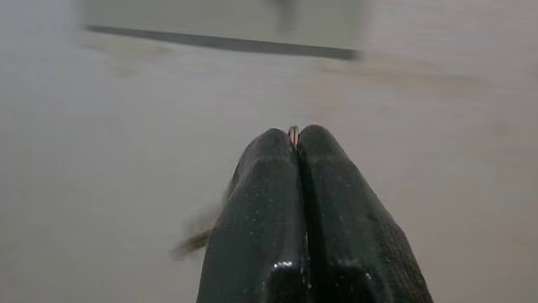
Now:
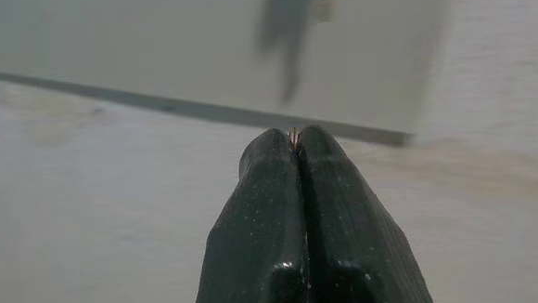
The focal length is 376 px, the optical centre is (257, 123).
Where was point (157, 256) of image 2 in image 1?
hidden
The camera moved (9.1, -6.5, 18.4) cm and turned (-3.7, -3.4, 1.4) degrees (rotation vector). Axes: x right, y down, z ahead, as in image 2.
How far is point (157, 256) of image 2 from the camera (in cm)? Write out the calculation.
In image 1: hidden, so can't triangulate
Estimated depth ≈ 27.3 cm
